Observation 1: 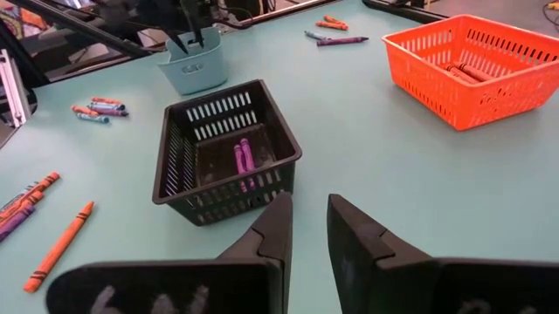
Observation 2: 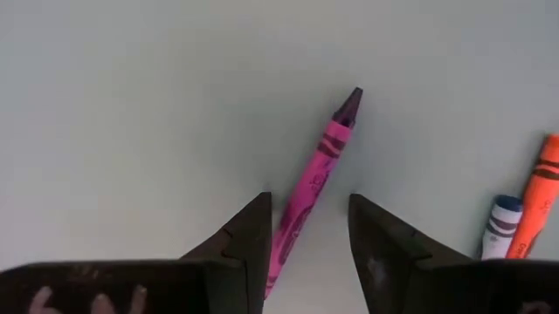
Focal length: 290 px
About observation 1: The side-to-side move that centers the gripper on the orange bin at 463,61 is 21 cm to the right.
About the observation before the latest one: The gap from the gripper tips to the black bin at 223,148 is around 23 cm.
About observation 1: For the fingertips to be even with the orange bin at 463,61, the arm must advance 28 cm.
